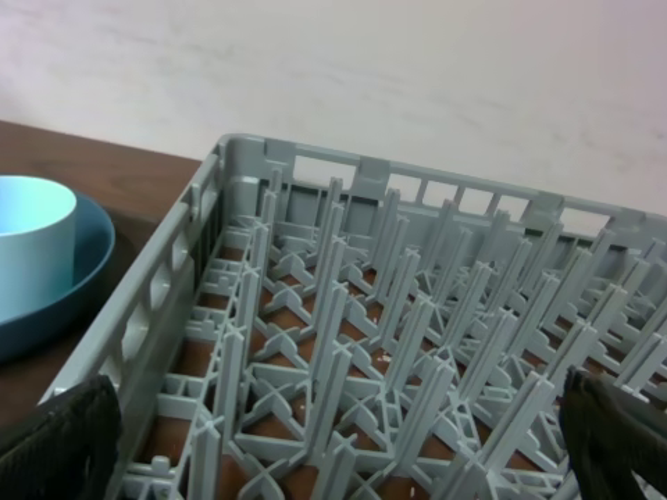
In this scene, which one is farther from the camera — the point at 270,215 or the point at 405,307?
the point at 270,215

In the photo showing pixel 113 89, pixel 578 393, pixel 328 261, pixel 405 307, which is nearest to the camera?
pixel 578 393

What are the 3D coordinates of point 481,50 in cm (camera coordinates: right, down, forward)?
(17.2, -23.2, 52.3)

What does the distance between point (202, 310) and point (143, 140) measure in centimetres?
35.2

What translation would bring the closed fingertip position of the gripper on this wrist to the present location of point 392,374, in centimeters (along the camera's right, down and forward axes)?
(4.1, 4.9, 20.8)

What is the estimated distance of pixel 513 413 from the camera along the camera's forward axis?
244 millimetres

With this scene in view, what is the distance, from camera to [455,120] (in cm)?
56.3

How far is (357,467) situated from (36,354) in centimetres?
21.6

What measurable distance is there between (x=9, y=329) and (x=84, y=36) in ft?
1.388

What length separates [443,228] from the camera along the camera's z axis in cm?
45.1

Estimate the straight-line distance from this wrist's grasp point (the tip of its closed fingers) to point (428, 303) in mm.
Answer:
191

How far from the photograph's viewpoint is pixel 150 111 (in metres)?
0.571

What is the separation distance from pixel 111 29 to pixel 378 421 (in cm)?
52.6

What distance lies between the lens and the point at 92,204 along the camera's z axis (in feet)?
1.163

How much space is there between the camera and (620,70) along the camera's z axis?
0.528 m

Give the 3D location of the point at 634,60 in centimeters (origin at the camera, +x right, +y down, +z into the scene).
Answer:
(35.1, -22.1, 52.3)

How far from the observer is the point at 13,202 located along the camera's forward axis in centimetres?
29.2

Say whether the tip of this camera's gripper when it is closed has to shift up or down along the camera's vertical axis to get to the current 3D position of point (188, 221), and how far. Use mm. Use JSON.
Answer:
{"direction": "up", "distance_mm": 54}

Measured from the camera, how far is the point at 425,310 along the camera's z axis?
27.8 centimetres

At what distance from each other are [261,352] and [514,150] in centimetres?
43.7

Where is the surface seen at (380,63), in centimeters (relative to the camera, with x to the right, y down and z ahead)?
(5.5, -22.2, 53.4)

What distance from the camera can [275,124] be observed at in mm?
573

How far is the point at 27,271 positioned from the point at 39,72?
1.354ft

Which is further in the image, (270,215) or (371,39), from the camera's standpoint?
(371,39)

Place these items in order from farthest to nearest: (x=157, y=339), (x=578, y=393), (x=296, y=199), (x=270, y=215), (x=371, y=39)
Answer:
(x=371, y=39)
(x=296, y=199)
(x=270, y=215)
(x=157, y=339)
(x=578, y=393)

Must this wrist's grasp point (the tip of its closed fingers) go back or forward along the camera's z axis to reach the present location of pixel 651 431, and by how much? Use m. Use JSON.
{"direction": "back", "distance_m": 0.027}
